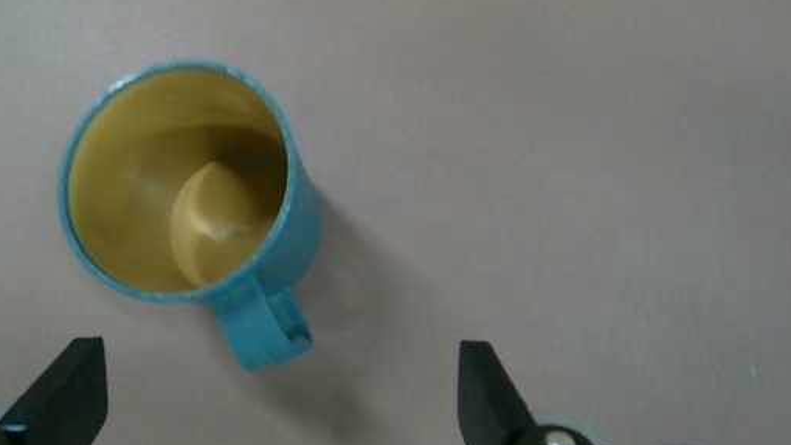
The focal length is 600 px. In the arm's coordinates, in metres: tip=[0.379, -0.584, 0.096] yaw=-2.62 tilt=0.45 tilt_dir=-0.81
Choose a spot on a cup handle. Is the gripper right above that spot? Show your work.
Cup handle: pixel (264, 327)
Going straight down, the gripper lands at: (325, 371)
Error right in the picture ≈ -0.010 m
Error up in the picture ≈ 0.014 m
Picture right, in the arm's axes = (cos(yaw), sin(yaw)) = (cos(-2.62), sin(-2.62)) = (-0.867, -0.498)
Picture up, in the arm's axes = (-sin(yaw), cos(yaw)) = (0.498, -0.867)
Move = error right × picture right + error up × picture up = -0.010 × (-0.867, -0.498) + 0.014 × (0.498, -0.867) = (0.016, -0.007) m
Target = tip + move = (0.379, -0.584) + (0.016, -0.007) = (0.395, -0.591) m
Length of the move = √(0.016² + (-0.007)²) = 0.017 m
Lined up (within 0.02 m)? 0.017 < 0.02, so yes
